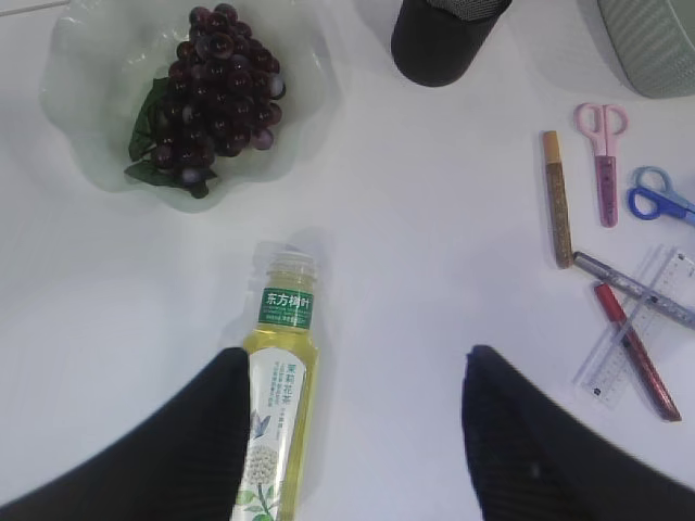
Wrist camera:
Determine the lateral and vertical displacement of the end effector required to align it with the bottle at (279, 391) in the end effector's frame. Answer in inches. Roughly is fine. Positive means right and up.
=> (-2, -6)
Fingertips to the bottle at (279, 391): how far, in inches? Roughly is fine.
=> 11
